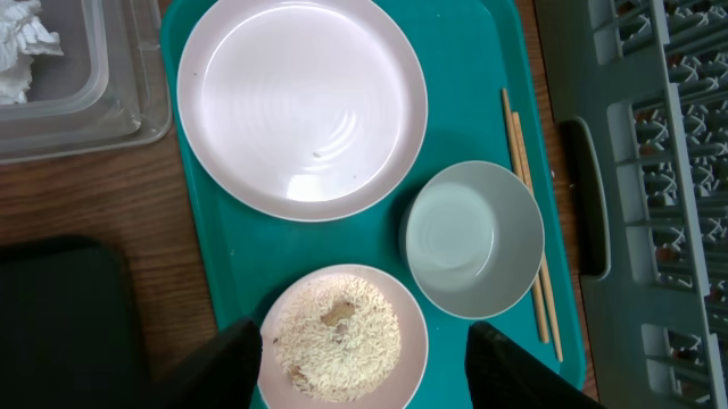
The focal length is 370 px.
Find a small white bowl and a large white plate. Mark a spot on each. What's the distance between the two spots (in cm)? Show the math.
Small white bowl: at (471, 232), depth ≈ 32.7 cm
Large white plate: at (302, 94), depth ≈ 29.1 cm
Offset in the image plane ≈ 18.1 cm
Depth offset = 32.7 − 29.1 = 3.6 cm
Straight-line distance = √(offset in the image plane² + depth offset²) = √(18.1² + 3.6²) = 18.5 cm
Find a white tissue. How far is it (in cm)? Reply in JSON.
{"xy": [26, 39], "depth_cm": 21.6}
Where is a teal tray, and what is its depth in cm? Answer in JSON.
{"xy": [262, 249], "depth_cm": 28.1}
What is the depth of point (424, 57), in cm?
32.3
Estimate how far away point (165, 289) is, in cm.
26.5
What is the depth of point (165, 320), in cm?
26.4
